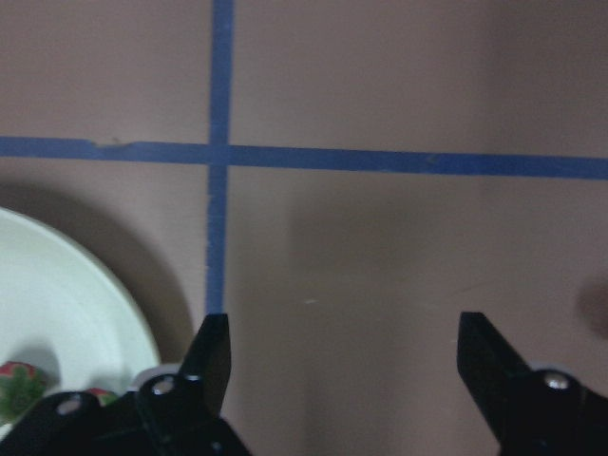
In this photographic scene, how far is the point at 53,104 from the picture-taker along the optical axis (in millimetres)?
208

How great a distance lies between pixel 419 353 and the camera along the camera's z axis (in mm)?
230

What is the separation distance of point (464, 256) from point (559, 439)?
139 mm

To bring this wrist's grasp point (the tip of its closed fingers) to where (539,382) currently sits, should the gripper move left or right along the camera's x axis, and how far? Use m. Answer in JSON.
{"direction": "right", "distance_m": 0.044}

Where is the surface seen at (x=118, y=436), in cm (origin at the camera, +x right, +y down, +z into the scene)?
(-4.2, 4.6, 9.6)

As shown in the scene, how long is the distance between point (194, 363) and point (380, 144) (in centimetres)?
12.9

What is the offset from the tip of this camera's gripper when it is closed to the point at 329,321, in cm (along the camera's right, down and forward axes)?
(-0.2, 1.0, 6.9)

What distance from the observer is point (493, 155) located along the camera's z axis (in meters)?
0.202

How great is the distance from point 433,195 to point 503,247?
0.043 metres

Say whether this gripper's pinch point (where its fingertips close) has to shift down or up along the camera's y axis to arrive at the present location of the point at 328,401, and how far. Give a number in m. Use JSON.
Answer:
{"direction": "down", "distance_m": 0.056}

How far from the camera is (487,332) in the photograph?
0.133m

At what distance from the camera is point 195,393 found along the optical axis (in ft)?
0.353

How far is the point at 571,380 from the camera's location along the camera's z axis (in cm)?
10.6

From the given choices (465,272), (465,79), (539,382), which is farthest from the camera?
(465,272)

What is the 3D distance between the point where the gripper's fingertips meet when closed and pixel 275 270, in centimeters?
7.2

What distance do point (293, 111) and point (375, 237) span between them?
0.071m

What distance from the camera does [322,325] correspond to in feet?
0.751

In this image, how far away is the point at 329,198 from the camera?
21.2 cm

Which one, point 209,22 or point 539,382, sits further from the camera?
point 209,22

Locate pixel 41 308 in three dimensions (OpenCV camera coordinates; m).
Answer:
(-0.139, 0.042, 0.229)

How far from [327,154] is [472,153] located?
66 mm

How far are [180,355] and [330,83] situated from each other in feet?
0.523

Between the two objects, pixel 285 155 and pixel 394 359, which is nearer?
pixel 285 155

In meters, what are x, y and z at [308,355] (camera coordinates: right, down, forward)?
(-0.002, 0.068, 0.234)

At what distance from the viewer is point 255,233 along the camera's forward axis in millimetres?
218

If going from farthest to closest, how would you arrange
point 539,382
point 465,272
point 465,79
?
point 465,272 → point 465,79 → point 539,382
